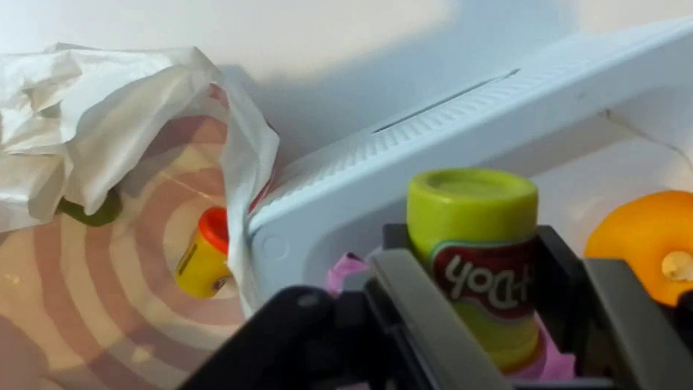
Prompt: What depth would a depth sensor at the camera report for point (376, 111)?
1) 74 cm 2) 129 cm 3) 225 cm 4) 43 cm
Response: 4

Prompt: Distance of point (150, 89) from the lens?
1) 15 cm 2) 31 cm
Response: 2

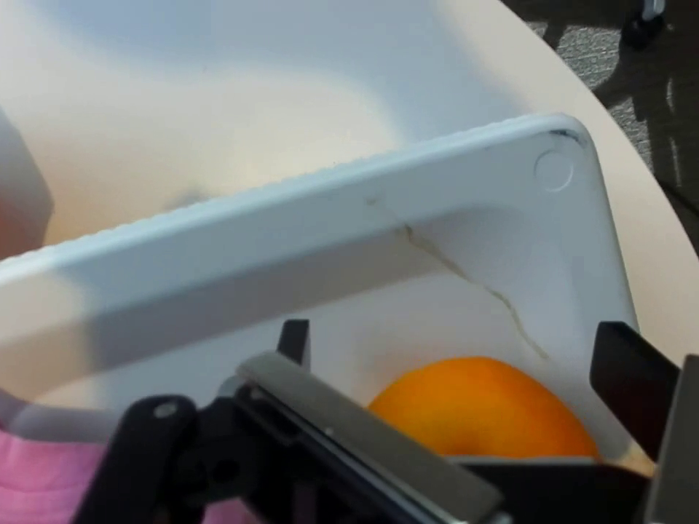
Prompt: What depth would a depth sensor at the camera report for point (192, 263)?
1) 77 cm 2) 37 cm 3) 162 cm 4) 18 cm
Response: 4

Prompt: Distance of point (395, 372) from the lens?
1) 35 cm 2) 19 cm
Response: 2

